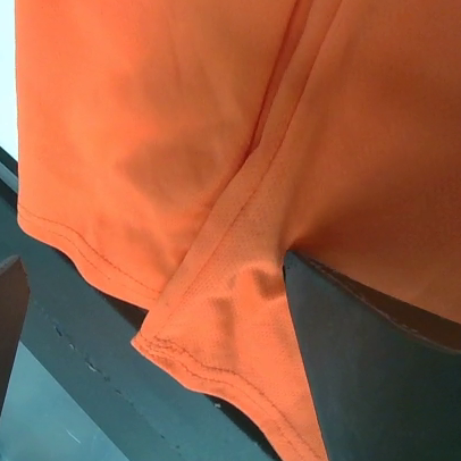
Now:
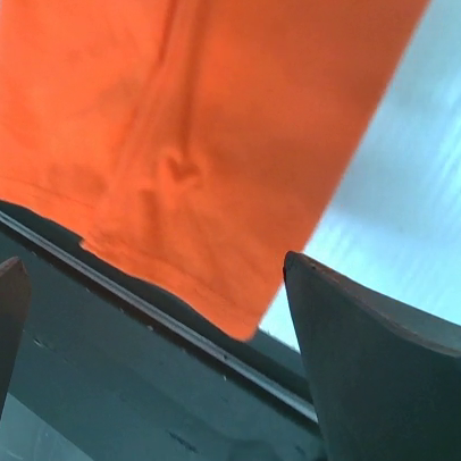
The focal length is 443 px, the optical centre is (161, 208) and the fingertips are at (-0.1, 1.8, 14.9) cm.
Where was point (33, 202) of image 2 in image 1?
[78, 258]
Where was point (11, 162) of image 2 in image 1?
[51, 202]
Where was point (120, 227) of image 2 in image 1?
[183, 334]
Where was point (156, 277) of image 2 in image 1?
[225, 393]
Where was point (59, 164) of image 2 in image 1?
[108, 215]
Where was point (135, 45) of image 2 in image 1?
[214, 98]
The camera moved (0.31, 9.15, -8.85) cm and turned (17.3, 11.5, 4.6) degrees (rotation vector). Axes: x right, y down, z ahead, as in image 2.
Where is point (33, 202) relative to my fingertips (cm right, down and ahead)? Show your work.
Match in image 1: (78, 258)
Lens distortion: small
Without the rotation = (78, 258) rotated by (-17.3, -11.5, -4.6) degrees = (-21, 423)
Parallax in y = 423 - 202 = 221 px
Pixels from centre = 423 - 208 = 215 px
Depth = (focal length · move down - pixels from centre · move ahead) / parallax = (443 · 9.15 - 215 · (-8.85)) / 221 = (4053.45 - (-1902.75)) / 221 = 5956.2 / 221 = 27.0 cm
Right of the camera = (x - centre x) · depth / focal length = (33 - 161) · 27.0 / 443 = -7.8 cm
Down from the camera = (y - centre y) · depth / focal length = (202 - 208) · 27.0 / 443 = -0.4 cm
From the fingertips = (right, down, depth) - fingertips = (-7.8, -0.4, 27.0) - (-0.1, 1.8, 14.9) = (-7.7, -2.2, 12.1) cm
Between the fingers? no
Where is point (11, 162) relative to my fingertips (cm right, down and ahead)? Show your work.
Match in image 1: (51, 202)
Lens distortion: small
Without the rotation = (51, 202) rotated by (-17.3, -11.5, -4.6) degrees = (-53, 359)
Parallax in y = 359 - 162 = 197 px
Pixels from centre = 359 - 208 = 151 px
Depth = (focal length · move down - pixels from centre · move ahead) / parallax = (443 · 9.15 - 151 · (-8.85)) / 197 = (4053.45 - (-1336.35)) / 197 = 5389.8 / 197 = 27.4 cm
Right of the camera = (x - centre x) · depth / focal length = (11 - 161) · 27.4 / 443 = -9.3 cm
Down from the camera = (y - centre y) · depth / focal length = (162 - 208) · 27.4 / 443 = -2.8 cm
From the fingertips = (right, down, depth) - fingertips = (-9.3, -2.8, 27.4) - (-0.1, 1.8, 14.9) = (-9.2, -4.6, 12.5) cm
Between the fingers? no
